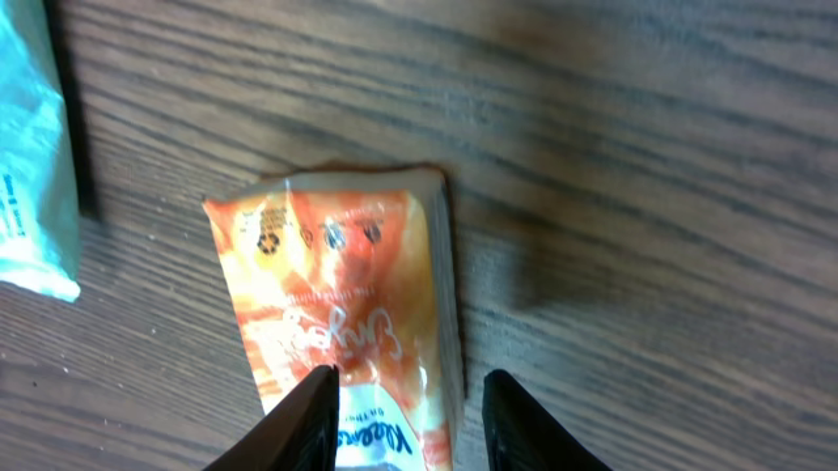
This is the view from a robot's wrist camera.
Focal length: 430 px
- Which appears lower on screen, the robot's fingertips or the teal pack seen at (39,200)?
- In the image, the robot's fingertips appear lower than the teal pack seen at (39,200).
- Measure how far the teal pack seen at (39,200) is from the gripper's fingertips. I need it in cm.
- Looks like 11.2 cm.
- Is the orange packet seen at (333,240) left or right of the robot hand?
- The answer is left.
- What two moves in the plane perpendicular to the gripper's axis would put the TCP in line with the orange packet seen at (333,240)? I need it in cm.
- Shift 1.8 cm to the left and 3.0 cm up.
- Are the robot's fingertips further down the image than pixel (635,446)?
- No.
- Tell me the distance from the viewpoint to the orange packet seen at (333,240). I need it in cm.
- Roughly 9.5 cm.
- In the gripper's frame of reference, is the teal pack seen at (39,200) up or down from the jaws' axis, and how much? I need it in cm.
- The TCP, moving up or down in the end effector's frame to center on the teal pack seen at (39,200), needs to go 3.2 cm up.
